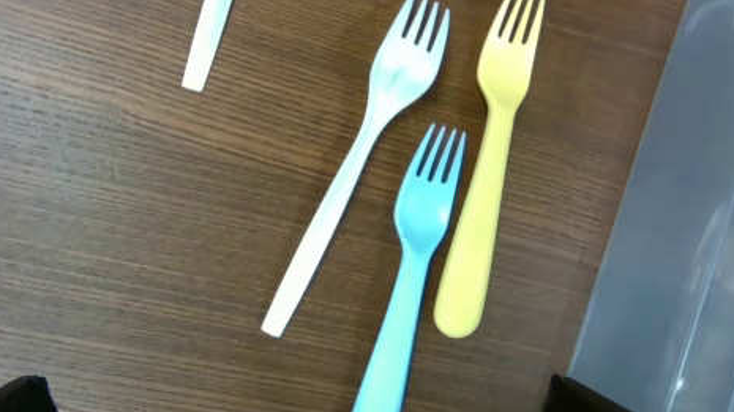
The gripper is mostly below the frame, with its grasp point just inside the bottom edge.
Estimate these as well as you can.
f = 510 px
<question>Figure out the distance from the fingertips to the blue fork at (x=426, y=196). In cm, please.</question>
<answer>15.2</answer>
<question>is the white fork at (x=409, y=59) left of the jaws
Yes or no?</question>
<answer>no</answer>
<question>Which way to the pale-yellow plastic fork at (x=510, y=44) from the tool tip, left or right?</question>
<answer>right</answer>
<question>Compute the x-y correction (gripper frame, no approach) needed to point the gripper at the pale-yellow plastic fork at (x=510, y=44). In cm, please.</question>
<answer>right by 9.7 / up by 4.2</answer>
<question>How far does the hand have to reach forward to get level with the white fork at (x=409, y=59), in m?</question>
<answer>0.157</answer>
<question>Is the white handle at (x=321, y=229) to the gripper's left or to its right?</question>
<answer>right</answer>
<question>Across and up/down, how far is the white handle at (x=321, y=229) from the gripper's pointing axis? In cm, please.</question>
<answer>right by 1.0 / down by 3.1</answer>
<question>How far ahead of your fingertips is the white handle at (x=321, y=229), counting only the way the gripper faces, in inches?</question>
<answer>5.1</answer>
